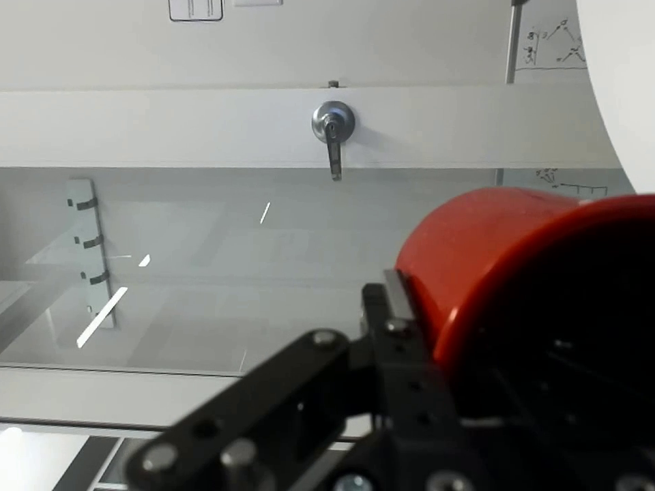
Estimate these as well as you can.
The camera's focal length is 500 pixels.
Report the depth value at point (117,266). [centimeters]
Approximately 160.2 cm.
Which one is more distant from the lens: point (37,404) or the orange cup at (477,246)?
point (37,404)
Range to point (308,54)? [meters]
Around 1.309 m.
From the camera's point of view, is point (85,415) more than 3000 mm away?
Nope
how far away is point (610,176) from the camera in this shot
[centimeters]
Roughly 131.5 cm from the viewpoint.
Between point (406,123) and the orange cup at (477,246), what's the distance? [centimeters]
Straight line: 107.4 cm.
